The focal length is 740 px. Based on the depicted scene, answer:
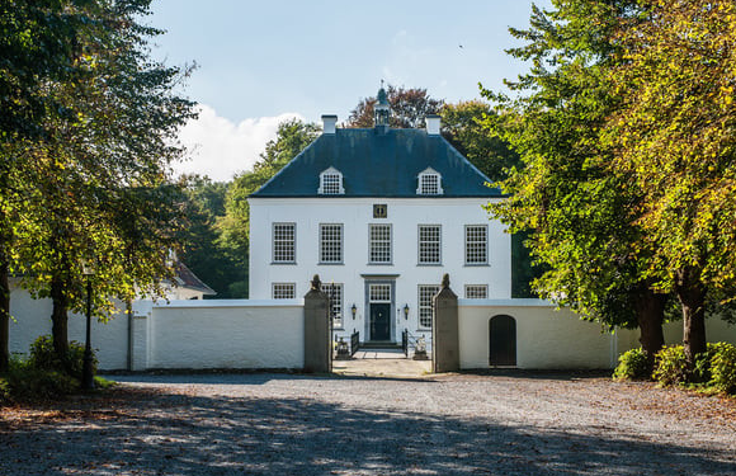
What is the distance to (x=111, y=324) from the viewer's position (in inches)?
851

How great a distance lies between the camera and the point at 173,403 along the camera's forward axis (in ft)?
43.9

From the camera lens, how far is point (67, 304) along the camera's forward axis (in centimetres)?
1560

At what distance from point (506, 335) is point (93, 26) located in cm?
1446

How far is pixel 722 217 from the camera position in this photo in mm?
10413

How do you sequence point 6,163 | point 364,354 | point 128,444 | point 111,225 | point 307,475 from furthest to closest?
point 364,354
point 111,225
point 6,163
point 128,444
point 307,475

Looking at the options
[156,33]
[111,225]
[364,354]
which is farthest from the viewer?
[364,354]

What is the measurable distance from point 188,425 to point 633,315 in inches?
526

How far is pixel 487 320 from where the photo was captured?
21.7 meters

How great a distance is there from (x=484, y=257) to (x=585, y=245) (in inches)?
862

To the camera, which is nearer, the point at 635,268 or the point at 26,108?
the point at 26,108

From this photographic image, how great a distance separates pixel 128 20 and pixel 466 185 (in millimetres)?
21473

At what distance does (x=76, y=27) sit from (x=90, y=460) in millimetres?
6031

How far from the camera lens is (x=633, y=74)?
13750mm

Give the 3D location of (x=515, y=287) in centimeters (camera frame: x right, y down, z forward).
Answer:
(888, 298, 4438)

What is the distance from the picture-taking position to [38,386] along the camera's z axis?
539 inches

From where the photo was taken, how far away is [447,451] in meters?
8.40

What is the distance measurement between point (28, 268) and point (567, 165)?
12.3 metres

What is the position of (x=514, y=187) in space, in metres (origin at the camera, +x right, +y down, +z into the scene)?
(3.94, -1.36, 19.89)

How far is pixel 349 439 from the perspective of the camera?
30.5 ft

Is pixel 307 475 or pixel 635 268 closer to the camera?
pixel 307 475

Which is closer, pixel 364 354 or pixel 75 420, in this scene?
pixel 75 420

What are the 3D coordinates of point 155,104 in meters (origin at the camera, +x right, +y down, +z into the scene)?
(-6.79, -4.25, 23.91)
